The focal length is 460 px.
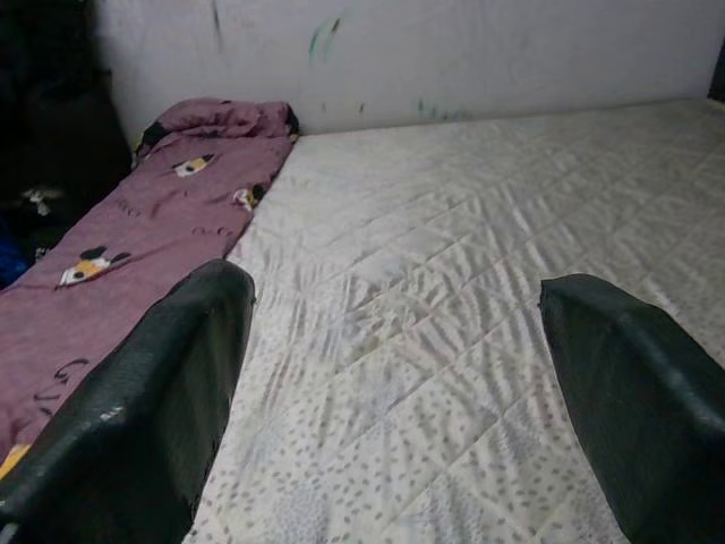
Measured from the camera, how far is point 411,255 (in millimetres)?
825

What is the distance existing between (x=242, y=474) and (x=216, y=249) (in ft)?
1.60

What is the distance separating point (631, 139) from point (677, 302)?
672 mm

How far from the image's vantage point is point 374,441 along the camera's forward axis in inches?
20.35

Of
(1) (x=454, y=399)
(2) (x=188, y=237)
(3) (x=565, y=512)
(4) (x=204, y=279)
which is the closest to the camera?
(4) (x=204, y=279)

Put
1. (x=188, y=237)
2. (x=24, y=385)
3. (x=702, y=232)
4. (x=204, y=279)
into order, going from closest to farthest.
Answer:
1. (x=204, y=279)
2. (x=24, y=385)
3. (x=702, y=232)
4. (x=188, y=237)

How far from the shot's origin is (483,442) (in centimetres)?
50.0

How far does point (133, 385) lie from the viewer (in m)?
0.06

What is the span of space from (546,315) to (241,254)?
837mm

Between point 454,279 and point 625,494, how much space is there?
687 millimetres

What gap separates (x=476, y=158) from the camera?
1170mm

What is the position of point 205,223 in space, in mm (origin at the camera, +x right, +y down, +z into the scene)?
(-329, -93, 975)

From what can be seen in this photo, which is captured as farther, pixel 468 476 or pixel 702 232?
pixel 702 232

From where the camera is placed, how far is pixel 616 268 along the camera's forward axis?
734 millimetres

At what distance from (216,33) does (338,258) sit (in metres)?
0.91

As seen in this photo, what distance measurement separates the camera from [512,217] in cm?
90.1

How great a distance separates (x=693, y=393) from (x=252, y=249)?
88.2cm

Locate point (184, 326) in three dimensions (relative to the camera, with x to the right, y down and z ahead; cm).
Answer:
(-2.7, 0.9, 7.0)

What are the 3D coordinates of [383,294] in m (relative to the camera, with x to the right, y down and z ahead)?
(0.035, 0.042, 0.743)

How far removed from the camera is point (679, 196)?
90.9cm

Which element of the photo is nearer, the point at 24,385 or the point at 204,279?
the point at 204,279

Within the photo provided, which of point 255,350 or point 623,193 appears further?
point 623,193

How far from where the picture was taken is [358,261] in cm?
83.0
